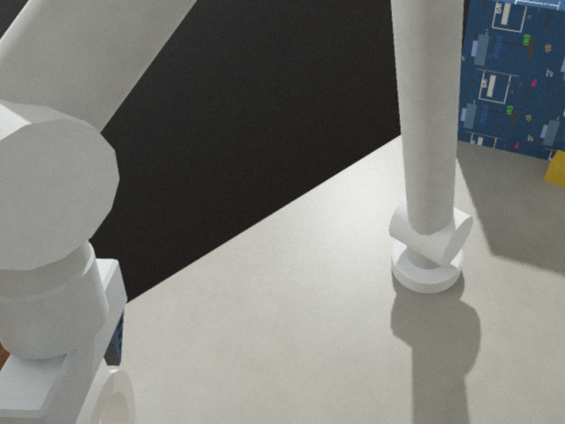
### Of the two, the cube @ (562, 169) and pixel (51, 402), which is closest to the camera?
Pixel (51, 402)

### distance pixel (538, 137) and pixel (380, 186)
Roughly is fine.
0.29 metres

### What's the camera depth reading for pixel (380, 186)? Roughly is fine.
1.04 metres

